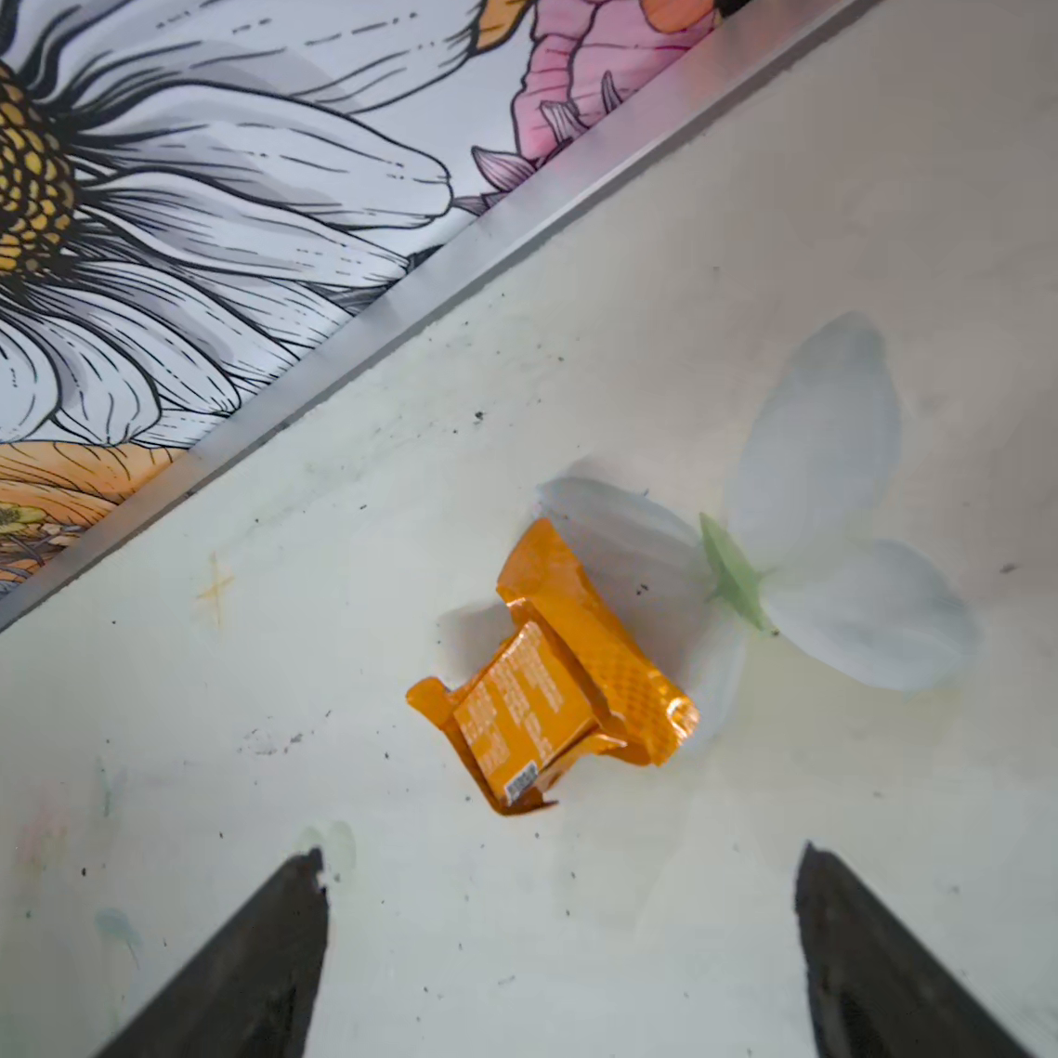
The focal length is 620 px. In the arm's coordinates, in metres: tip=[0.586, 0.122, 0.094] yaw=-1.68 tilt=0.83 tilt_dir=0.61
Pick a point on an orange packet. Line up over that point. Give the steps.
Orange packet: pixel (554, 692)
Going straight down, the gripper lands at: (730, 781)
Gap right in the picture ≈ -0.041 m
Gap up in the picture ≈ 0.020 m
Picture right, in the arm's axes = (cos(yaw), sin(yaw)) = (cos(-1.68), sin(-1.68)) = (-0.109, -0.994)
Picture up, in the arm's axes = (-sin(yaw), cos(yaw)) = (0.994, -0.109)
Move = gap right × picture right + gap up × picture up = -0.041 × (-0.109, -0.994) + 0.020 × (0.994, -0.109) = (0.024, 0.039) m
Goal = tip + move = (0.586, 0.122) + (0.024, 0.039) = (0.610, 0.161) m
Length of the move = √(0.024² + 0.039²) = 0.046 m
Lined up before moving (within 0.02 m)? 0.046 ≥ 0.02, so no
